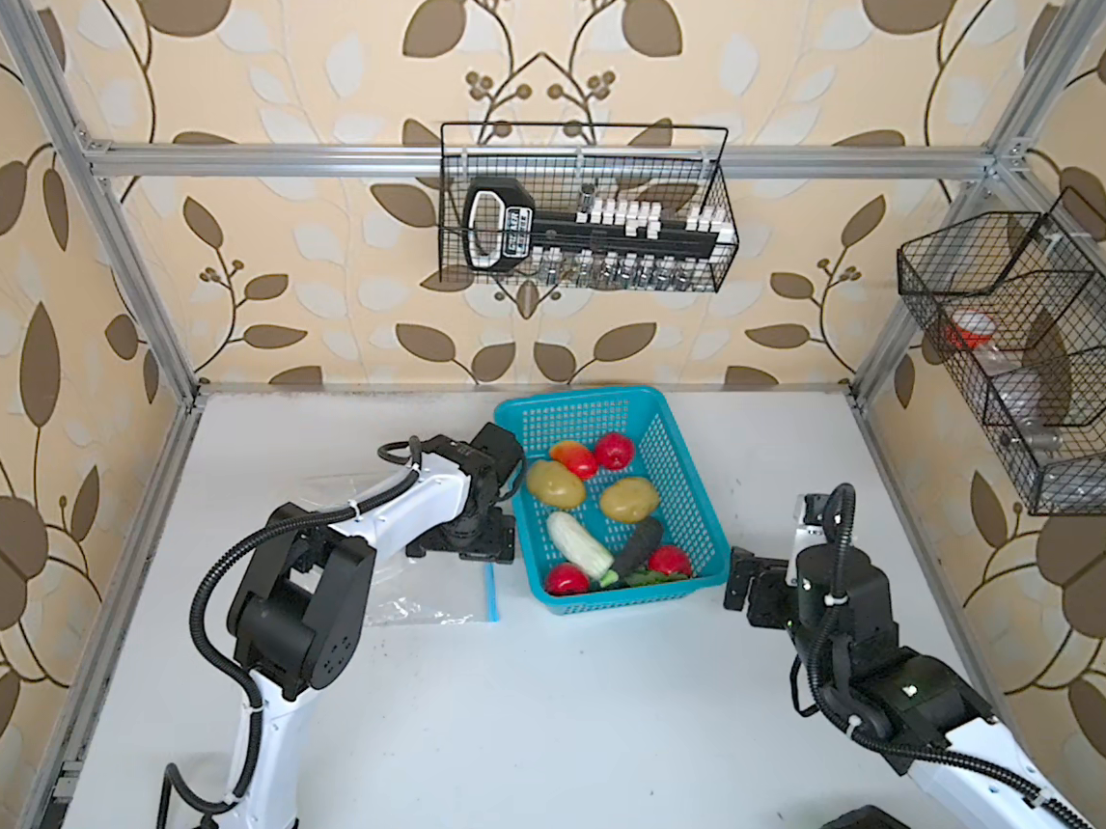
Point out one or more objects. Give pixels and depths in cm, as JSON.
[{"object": "black handled tool", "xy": [503, 225], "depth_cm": 84.7}]
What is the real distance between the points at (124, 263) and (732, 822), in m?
1.102
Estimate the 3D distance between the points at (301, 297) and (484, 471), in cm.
55.0
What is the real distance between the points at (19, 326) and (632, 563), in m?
0.813
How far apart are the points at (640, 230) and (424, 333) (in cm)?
44.5
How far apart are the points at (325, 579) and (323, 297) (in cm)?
64.5
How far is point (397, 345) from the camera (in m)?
1.195
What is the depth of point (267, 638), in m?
0.566
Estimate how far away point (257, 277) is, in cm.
109.5
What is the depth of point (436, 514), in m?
0.677
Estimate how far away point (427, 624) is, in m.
0.938
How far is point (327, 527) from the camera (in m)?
0.575
